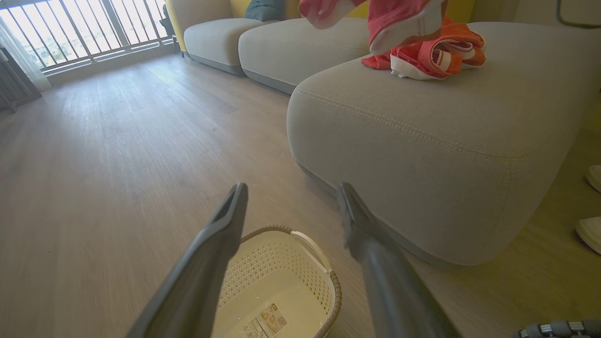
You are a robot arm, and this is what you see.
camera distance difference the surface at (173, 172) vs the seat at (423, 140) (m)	0.555
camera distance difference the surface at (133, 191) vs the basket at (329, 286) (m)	0.458
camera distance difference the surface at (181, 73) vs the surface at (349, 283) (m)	1.631
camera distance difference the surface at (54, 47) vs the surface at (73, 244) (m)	1.696
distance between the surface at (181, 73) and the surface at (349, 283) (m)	2.320
